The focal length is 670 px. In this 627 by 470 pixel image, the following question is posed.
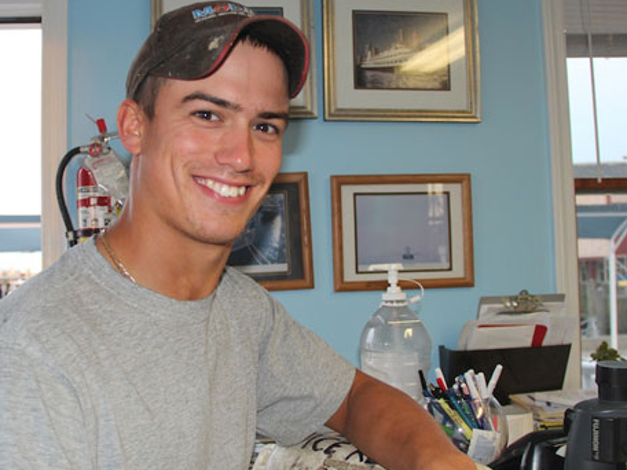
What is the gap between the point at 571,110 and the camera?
228cm

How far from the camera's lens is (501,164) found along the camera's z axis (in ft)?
7.02

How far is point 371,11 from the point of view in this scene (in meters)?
2.02

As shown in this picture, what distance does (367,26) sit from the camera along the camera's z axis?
2.02m

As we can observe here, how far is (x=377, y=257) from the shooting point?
2.03 metres

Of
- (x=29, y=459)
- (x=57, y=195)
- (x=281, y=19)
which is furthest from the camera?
(x=57, y=195)

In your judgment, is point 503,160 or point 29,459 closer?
point 29,459

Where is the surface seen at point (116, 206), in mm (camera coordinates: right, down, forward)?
(-503, -72, 1666)

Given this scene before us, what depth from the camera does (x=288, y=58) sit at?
3.46 feet

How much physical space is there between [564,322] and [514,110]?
68 centimetres

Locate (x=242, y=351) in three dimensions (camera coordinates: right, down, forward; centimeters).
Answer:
(-12, 19, 111)

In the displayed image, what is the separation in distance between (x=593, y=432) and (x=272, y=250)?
3.31ft

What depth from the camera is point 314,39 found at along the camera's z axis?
198 cm

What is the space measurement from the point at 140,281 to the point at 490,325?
1142mm

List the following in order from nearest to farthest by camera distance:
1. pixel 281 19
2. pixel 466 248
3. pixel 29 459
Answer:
1. pixel 29 459
2. pixel 281 19
3. pixel 466 248

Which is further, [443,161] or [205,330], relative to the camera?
[443,161]

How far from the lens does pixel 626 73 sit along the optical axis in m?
2.35

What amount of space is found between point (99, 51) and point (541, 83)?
1.38m

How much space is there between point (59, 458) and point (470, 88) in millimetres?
1724

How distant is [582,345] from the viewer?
7.63 feet

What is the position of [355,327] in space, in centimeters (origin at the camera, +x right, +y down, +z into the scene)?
(12, 27, 201)

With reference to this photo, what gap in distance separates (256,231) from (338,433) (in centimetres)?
81

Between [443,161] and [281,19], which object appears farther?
[443,161]
